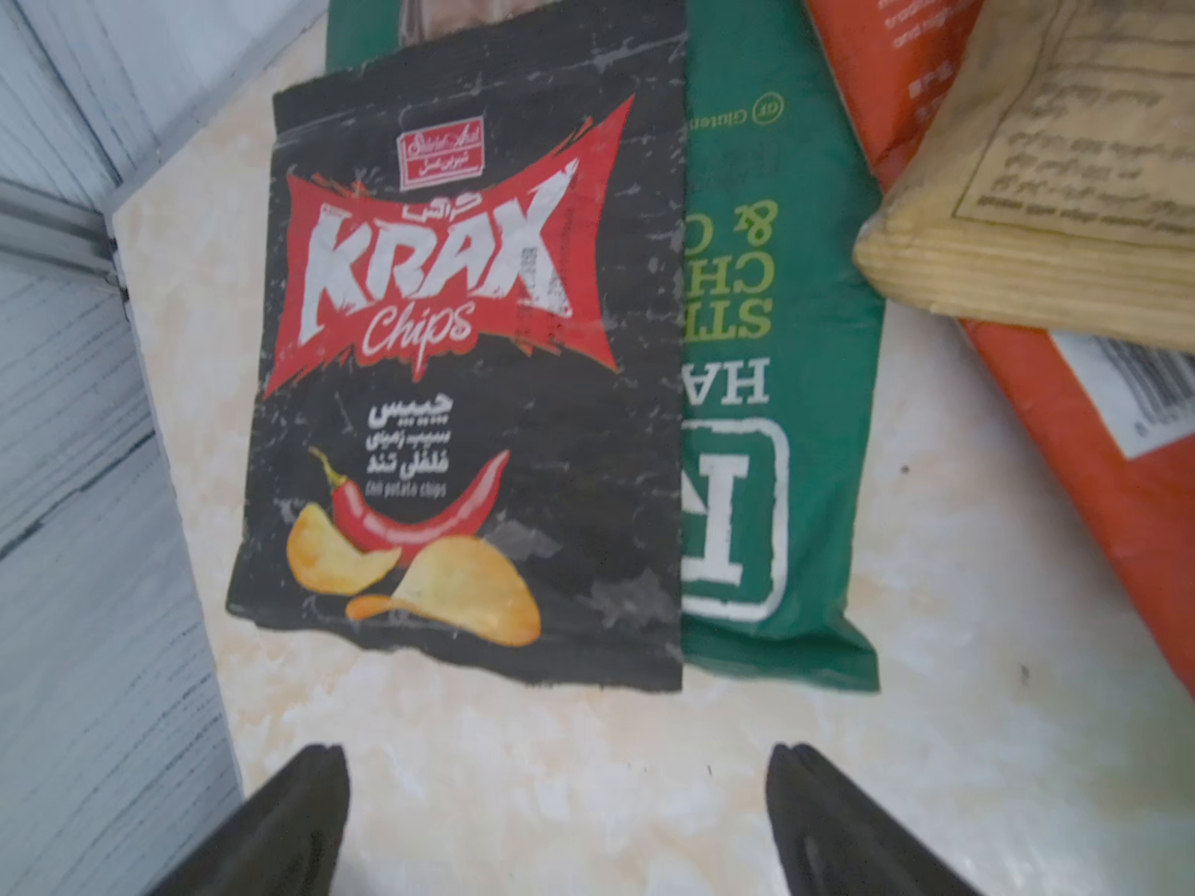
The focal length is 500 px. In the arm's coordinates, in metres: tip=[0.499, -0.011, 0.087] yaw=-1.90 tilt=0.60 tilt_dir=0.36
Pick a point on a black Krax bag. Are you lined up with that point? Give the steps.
Black Krax bag: pixel (461, 387)
Where the gripper would land if it went straight down: (608, 660)
Gap right in the picture ~ -0.047 m
Gap up in the picture ~ 0.074 m
Picture right, in the arm's axes = (cos(yaw), sin(yaw)) = (cos(-1.90), sin(-1.90)) = (-0.323, -0.946)
Picture up, in the arm's axes = (-sin(yaw), cos(yaw)) = (0.946, -0.323)
Move = gap right * picture right + gap up * picture up = -0.047 * (-0.323, -0.946) + 0.074 * (0.946, -0.323) = (0.085, 0.021) m
Goal = tip + move = (0.499, -0.011) + (0.085, 0.021) = (0.584, 0.010) m
Distance to move = sqrt(0.085**2 + 0.021**2) = 0.088 m
Lined up (within 0.02 m)? 0.088 >= 0.02, so no
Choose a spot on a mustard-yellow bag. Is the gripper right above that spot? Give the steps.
Mustard-yellow bag: pixel (1063, 192)
Where the gripper would land if it went straight down: (608, 660)
Gap right in the picture ~ 0.090 m
Gap up in the picture ~ 0.098 m
Picture right, in the arm's axes = (cos(yaw), sin(yaw)) = (cos(-1.90), sin(-1.90)) = (-0.323, -0.946)
Picture up, in the arm's axes = (-sin(yaw), cos(yaw)) = (0.946, -0.323)
Move = gap right * picture right + gap up * picture up = 0.090 * (-0.323, -0.946) + 0.098 * (0.946, -0.323) = (0.064, -0.117) m
Goal = tip + move = (0.499, -0.011) + (0.064, -0.117) = (0.563, -0.128) m
Distance to move = sqrt(0.064**2 + (-0.117)**2) = 0.133 m
Lined up (within 0.02 m)? 0.133 >= 0.02, so no
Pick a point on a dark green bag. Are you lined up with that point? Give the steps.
Dark green bag: pixel (777, 467)
Where the gripper would land if it went straight down: (608, 660)
Gap right in the picture ~ 0.043 m
Gap up in the picture ~ 0.051 m
Picture right, in the arm's axes = (cos(yaw), sin(yaw)) = (cos(-1.90), sin(-1.90)) = (-0.323, -0.946)
Picture up, in the arm's axes = (-sin(yaw), cos(yaw)) = (0.946, -0.323)
Move = gap right * picture right + gap up * picture up = 0.043 * (-0.323, -0.946) + 0.051 * (0.946, -0.323) = (0.034, -0.057) m
Goal = tip + move = (0.499, -0.011) + (0.034, -0.057) = (0.533, -0.068) m
Distance to move = sqrt(0.034**2 + (-0.057)**2) = 0.066 m
Lined up (within 0.02 m)? 0.066 >= 0.02, so no
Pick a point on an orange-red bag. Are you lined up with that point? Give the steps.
Orange-red bag: pixel (1125, 543)
Where the gripper would land if it went straight down: (608, 660)
Gap right in the picture ~ 0.106 m
Gap up in the picture ~ 0.036 m
Picture right, in the arm's axes = (cos(yaw), sin(yaw)) = (cos(-1.90), sin(-1.90)) = (-0.323, -0.946)
Picture up, in the arm's axes = (-sin(yaw), cos(yaw)) = (0.946, -0.323)
Move = gap right * picture right + gap up * picture up = 0.106 * (-0.323, -0.946) + 0.036 * (0.946, -0.323) = (0.000, -0.112) m
Goal = tip + move = (0.499, -0.011) + (0.000, -0.112) = (0.499, -0.123) m
Distance to move = sqrt(0.000**2 + (-0.112)**2) = 0.112 m
Lined up (within 0.02 m)? 0.112 >= 0.02, so no
